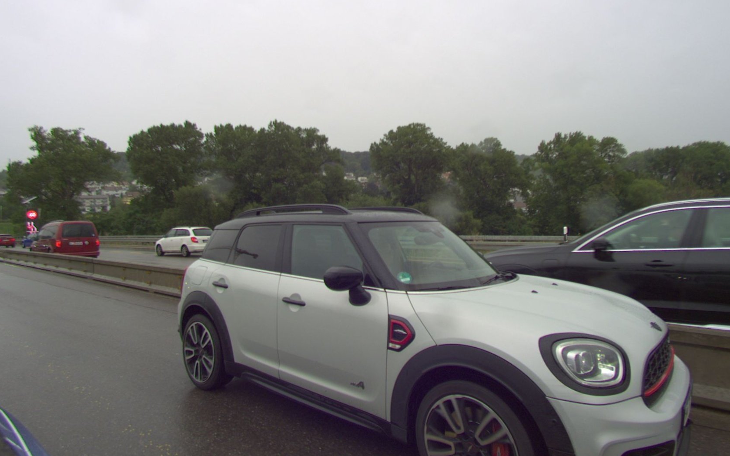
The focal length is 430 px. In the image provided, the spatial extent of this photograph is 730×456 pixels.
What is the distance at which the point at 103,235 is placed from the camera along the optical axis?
59.8 ft

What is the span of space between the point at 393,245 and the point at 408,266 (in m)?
0.26

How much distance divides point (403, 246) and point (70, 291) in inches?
380

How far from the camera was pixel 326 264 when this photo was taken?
4.36 metres

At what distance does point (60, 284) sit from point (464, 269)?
11940mm

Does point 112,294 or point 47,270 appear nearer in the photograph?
point 112,294

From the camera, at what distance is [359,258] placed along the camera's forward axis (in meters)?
4.66

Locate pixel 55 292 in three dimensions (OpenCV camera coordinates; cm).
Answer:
(-717, 147, 1005)

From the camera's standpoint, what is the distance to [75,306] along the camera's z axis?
27.0ft

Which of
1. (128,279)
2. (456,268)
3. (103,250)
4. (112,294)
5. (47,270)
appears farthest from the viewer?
(103,250)

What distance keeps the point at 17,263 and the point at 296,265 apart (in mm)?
19729

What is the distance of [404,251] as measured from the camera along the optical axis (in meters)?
4.18

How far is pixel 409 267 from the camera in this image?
4.24 meters

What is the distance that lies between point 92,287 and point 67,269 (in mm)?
3645

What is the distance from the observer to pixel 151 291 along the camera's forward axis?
9.69m

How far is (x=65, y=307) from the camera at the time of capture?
8197 mm

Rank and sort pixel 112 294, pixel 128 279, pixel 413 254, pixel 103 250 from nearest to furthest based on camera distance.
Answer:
pixel 413 254 → pixel 112 294 → pixel 128 279 → pixel 103 250

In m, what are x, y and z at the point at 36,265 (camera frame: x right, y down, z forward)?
(-12.59, 1.40, 16.59)

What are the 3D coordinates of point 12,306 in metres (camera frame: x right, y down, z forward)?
(-6.76, 1.48, 8.31)

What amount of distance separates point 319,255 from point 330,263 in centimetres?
14

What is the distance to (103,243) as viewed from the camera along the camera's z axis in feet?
59.6

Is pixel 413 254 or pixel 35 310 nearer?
pixel 413 254

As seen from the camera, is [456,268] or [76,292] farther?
[76,292]
